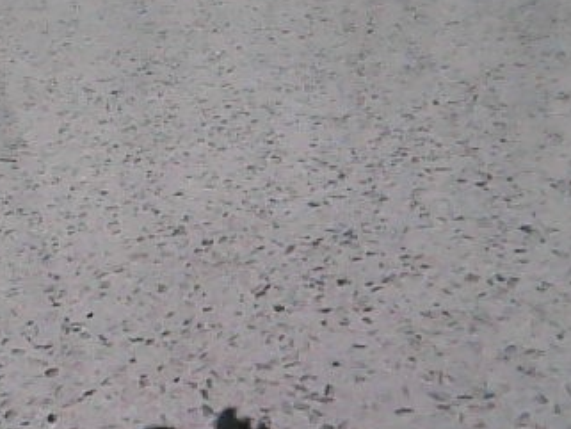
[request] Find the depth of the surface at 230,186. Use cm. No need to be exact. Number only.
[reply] 25
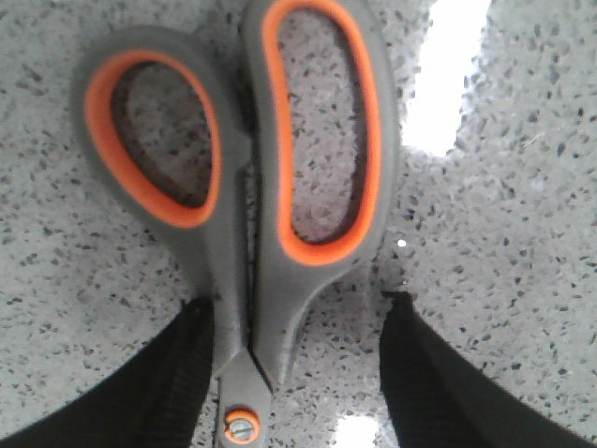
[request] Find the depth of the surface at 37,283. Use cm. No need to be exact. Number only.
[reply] 14
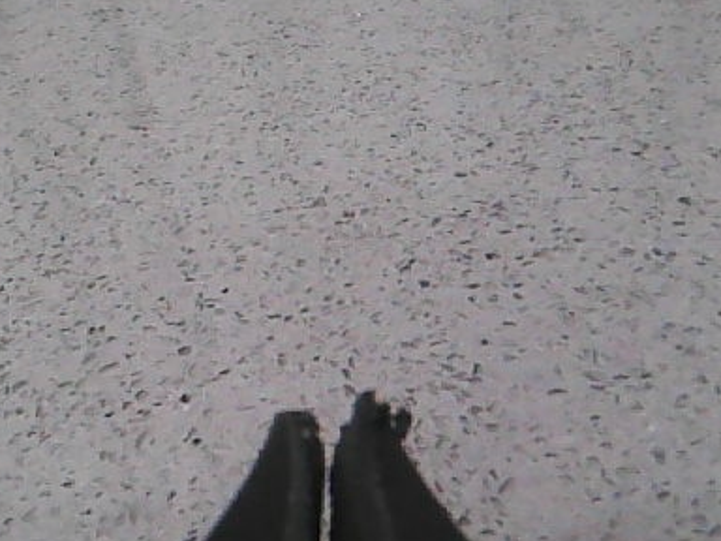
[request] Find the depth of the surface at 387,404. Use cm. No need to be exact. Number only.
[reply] 18
